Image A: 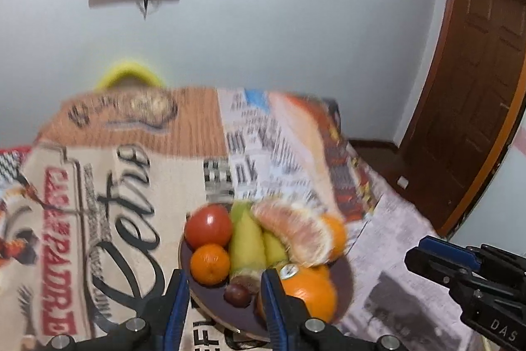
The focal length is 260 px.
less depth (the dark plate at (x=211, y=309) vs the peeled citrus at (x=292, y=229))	the dark plate
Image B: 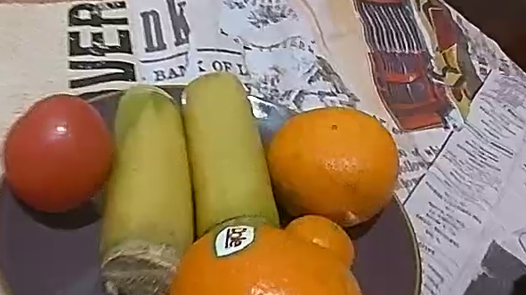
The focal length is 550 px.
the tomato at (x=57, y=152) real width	45 mm
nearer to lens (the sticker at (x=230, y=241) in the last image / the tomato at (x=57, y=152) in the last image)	the sticker
